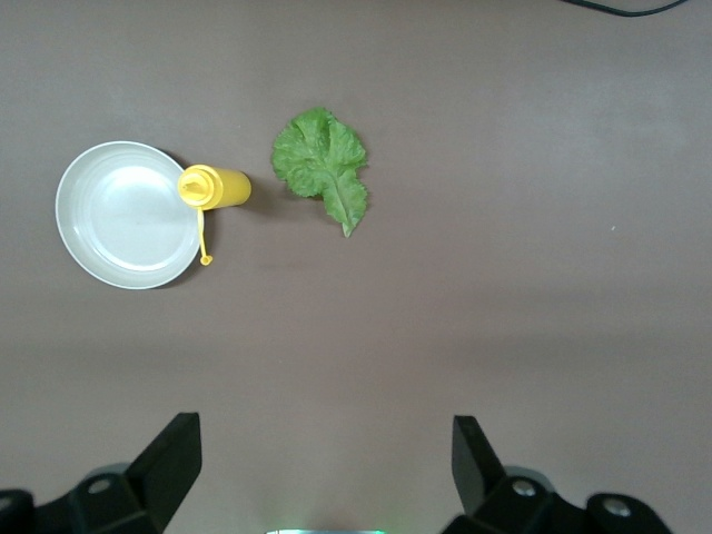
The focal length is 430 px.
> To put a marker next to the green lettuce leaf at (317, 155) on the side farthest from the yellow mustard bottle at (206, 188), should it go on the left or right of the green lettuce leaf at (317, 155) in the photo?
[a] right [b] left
[a]
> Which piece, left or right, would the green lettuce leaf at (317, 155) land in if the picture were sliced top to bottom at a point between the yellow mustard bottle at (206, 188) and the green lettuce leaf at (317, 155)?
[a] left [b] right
[b]
